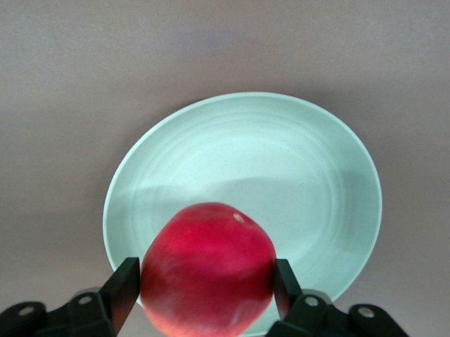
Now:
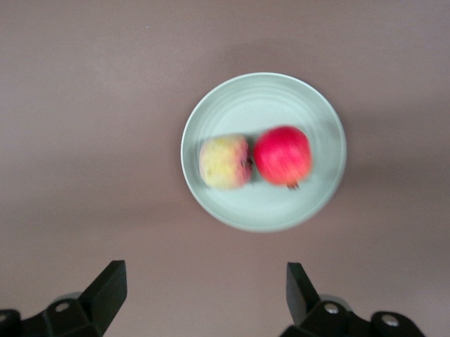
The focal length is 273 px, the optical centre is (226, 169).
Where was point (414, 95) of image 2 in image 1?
out of view
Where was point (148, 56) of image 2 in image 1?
[40, 31]
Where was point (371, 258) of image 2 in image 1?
out of view
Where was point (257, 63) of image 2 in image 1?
[252, 71]
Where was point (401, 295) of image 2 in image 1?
out of view
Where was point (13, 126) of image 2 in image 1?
out of view
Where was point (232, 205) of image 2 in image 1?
hidden
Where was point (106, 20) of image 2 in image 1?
out of view
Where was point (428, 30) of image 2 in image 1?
out of view
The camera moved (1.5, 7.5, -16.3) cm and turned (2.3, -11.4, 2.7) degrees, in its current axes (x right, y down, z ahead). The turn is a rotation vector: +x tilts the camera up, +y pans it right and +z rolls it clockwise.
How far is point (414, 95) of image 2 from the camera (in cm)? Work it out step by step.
In image 1: out of view, so can't triangulate
Depth ≈ 35.6 cm
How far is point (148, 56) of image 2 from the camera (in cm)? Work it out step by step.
In image 1: (40, 31)
Lens distortion: small
With the camera's turn undone = (40, 31) rotated by (-2.3, 11.4, -2.7) degrees = (108, 65)
Shift in x = 108 - 148 = -40 px
Pixels from centre = 108 - 226 = -118 px
Depth = (focal length × move right - pixels from centre × move ahead) / shift = (273 × 1.5 - (-118) × (-16.3)) / (-40) = (409.5 - 1923.4) / (-40) = -1513.9 / (-40) = 37.8 cm
